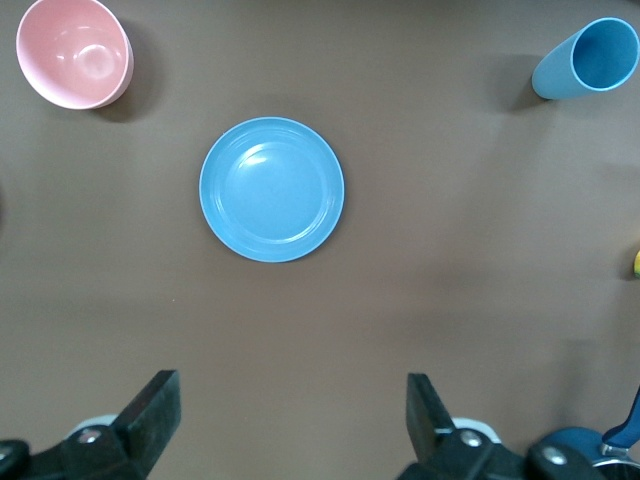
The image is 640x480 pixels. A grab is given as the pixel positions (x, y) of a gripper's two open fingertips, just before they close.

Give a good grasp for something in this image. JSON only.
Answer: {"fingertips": [[269, 230], [272, 268]]}

